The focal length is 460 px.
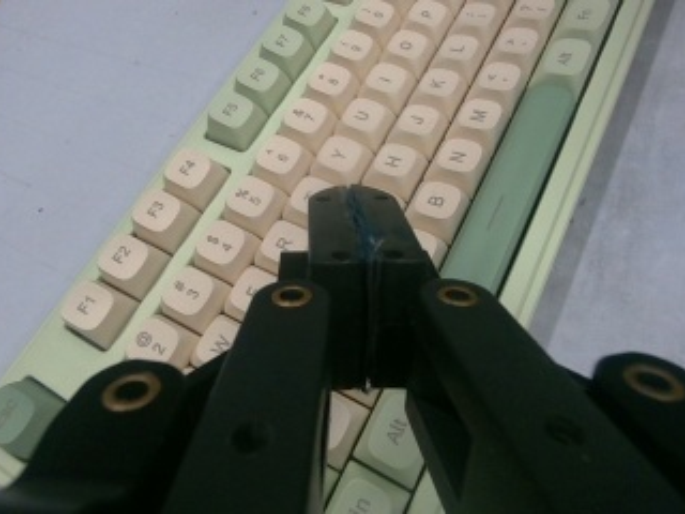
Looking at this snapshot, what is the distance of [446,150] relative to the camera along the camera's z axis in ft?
0.519

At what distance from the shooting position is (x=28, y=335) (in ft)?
0.615

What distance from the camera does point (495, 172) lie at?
0.505 feet

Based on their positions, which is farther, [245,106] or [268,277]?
[245,106]

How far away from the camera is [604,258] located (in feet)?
0.535

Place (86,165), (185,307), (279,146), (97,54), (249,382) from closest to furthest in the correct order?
(249,382), (185,307), (279,146), (86,165), (97,54)

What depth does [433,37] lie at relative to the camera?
18.5cm

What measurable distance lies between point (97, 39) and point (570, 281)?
29.0 cm

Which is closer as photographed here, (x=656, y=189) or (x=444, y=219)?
(x=444, y=219)

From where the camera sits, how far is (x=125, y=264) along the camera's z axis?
14.8 cm

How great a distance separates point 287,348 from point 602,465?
0.039 meters

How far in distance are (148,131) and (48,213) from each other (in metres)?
0.063

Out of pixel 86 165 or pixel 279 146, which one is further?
pixel 86 165

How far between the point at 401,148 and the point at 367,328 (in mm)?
91

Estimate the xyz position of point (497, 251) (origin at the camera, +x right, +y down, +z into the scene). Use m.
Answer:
(0.046, -0.002, 0.140)

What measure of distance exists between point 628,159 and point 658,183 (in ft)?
0.044

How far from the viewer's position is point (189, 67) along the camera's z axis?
24.7cm

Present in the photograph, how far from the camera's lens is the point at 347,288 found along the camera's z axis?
84 millimetres

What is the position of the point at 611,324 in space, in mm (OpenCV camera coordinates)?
(87, 22, 153)

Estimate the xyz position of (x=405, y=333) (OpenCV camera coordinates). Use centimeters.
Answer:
(1.1, 1.4, 8.5)

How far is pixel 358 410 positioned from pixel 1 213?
0.209 meters

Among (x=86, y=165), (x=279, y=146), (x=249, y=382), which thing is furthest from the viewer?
(x=86, y=165)

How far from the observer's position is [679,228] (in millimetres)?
164
